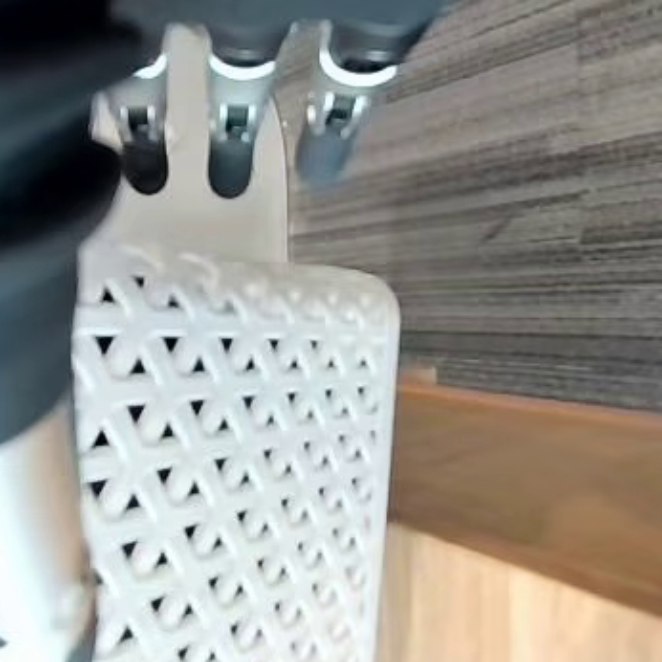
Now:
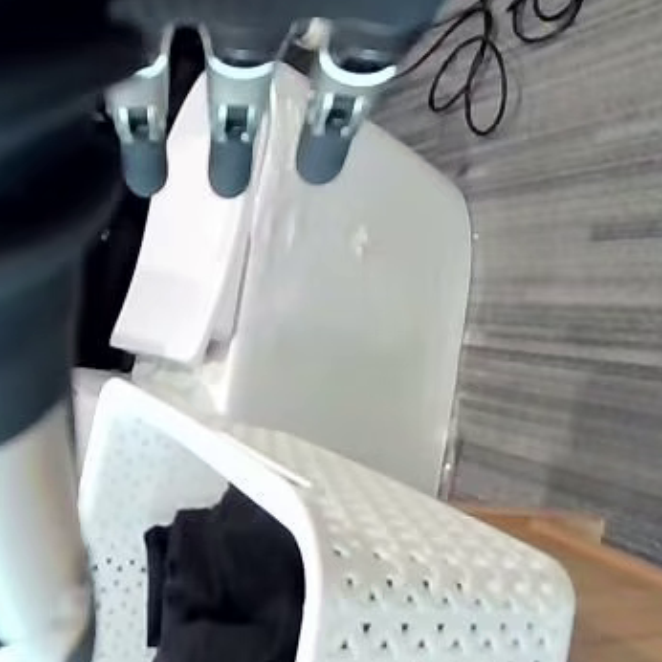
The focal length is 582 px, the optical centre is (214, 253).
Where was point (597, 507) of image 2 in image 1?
[427, 356]
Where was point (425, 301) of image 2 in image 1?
[244, 196]
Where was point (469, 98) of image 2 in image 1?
out of view
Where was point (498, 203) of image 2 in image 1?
[299, 87]
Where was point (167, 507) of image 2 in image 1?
out of view
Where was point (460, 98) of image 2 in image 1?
out of view
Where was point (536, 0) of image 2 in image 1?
out of view
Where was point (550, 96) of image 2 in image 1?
out of view
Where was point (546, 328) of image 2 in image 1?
[359, 200]
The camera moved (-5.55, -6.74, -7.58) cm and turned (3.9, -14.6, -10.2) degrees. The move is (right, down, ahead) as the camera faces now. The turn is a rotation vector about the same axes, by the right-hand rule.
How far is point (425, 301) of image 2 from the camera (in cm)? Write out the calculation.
Same point in image 1: (244, 196)
Lens distortion: small
Without the rotation = (244, 196) rotated by (-3.9, 14.6, 10.2) degrees = (404, 254)
Parallax in y = 254 - 301 = -47 px
Pixels from centre = 254 - 253 = 1 px
Depth = (focal length * move down - pixels from centre * move ahead) / parallax = (582 * (-6.74) - 1 * (-7.58)) / (-47) = (-3922.68 - (-7.58)) / (-47) = -3915.1 / (-47) = 83.3 cm
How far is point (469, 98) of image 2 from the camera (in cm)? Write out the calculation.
Same point in image 1: out of view, so can't triangulate
Depth by eye: about 98.4 cm
